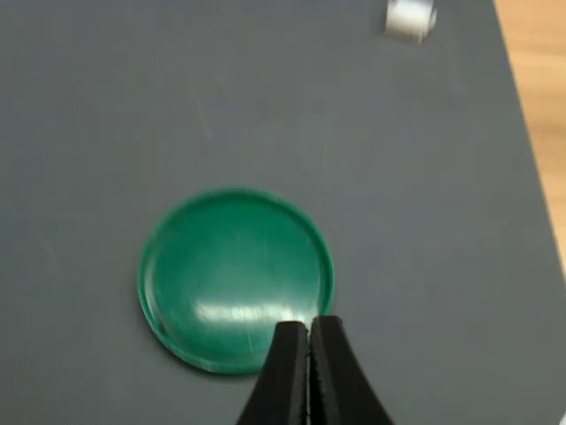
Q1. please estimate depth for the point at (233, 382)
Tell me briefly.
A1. Roughly 141 mm from the viewpoint.

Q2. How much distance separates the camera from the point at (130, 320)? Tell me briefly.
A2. Roughly 162 mm.

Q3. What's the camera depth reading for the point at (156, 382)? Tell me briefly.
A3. That's 113 mm.

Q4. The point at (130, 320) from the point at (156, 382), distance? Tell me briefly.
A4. Around 73 mm.

